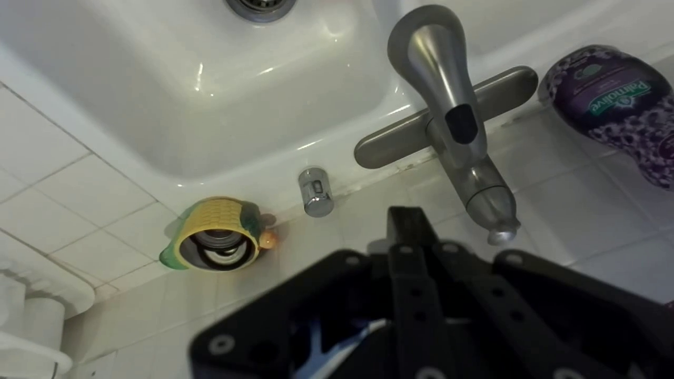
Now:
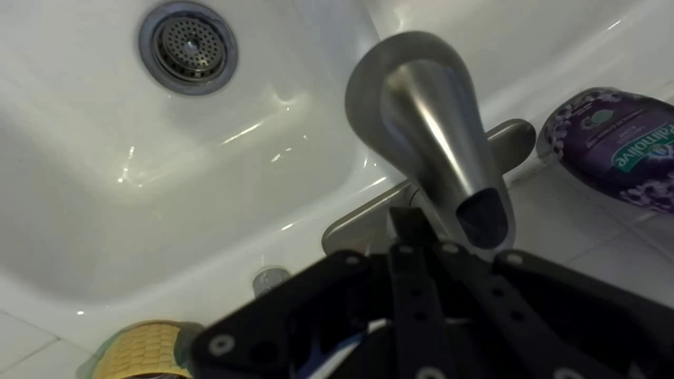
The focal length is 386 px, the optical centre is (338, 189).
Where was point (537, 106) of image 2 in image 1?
[542, 57]
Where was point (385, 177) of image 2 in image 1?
[410, 104]
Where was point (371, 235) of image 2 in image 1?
[395, 149]
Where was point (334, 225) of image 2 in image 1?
[365, 138]
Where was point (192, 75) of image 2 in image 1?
[259, 4]
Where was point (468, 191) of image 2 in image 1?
[450, 103]
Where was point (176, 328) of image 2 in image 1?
[239, 204]
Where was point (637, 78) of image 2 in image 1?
[635, 39]
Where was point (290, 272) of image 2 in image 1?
[327, 173]
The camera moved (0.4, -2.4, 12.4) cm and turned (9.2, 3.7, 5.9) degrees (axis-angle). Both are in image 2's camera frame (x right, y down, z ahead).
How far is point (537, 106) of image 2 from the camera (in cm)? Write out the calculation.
Same point in image 1: (542, 57)
Lens distortion: small
Corrected for the turn = (542, 57) rotated by (-9.2, -3.7, -5.9) degrees = (493, 109)
Shift in x = 493 - 537 = -44 px
Pixels from centre = 493 - 338 = 155 px
Depth = (focal length × move right - pixels from centre × move ahead) / shift = (386 × 0.4 - 155 × 12.4) / (-44) = (154.4 - 1922) / (-44) = -1767.6 / (-44) = 40.2 cm
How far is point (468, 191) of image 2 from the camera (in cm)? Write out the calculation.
Same point in image 1: (450, 103)
Lens distortion: small
Corrected for the turn = (450, 103) rotated by (-9.2, -3.7, -5.9) degrees = (415, 158)
Shift in x = 415 - 468 = -53 px
Pixels from centre = 415 - 338 = 77 px
Depth = (focal length × move right - pixels from centre × move ahead) / shift = (386 × 0.4 - 77 × 12.4) / (-53) = (154.4 - 954.8) / (-53) = -800.4 / (-53) = 15.1 cm
